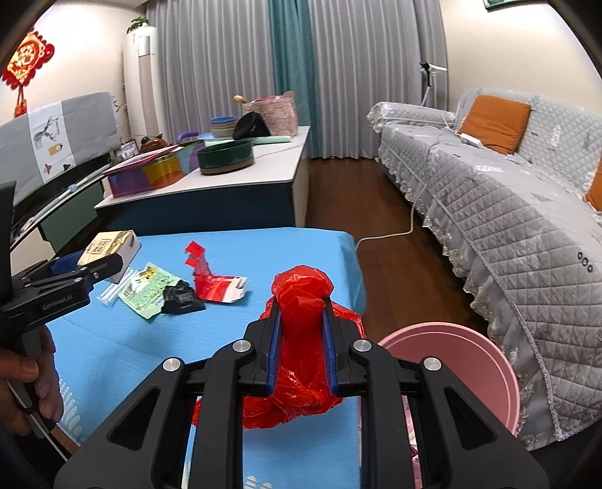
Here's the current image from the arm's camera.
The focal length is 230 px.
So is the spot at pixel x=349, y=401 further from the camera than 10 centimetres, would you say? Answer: Yes
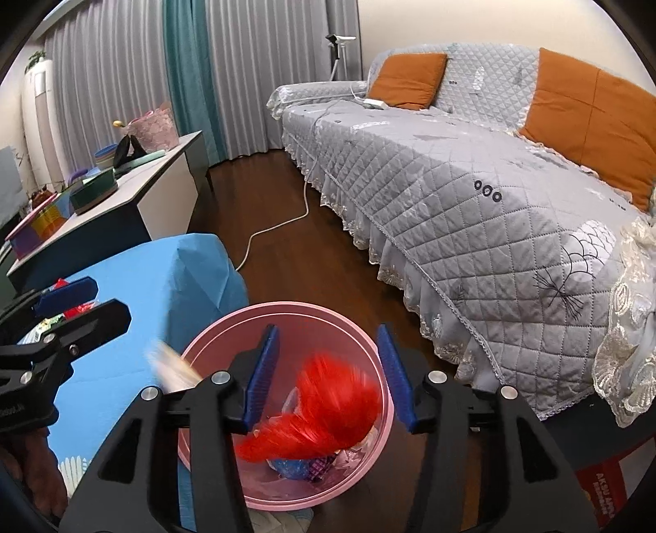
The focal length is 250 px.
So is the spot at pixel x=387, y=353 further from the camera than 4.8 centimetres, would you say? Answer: Yes
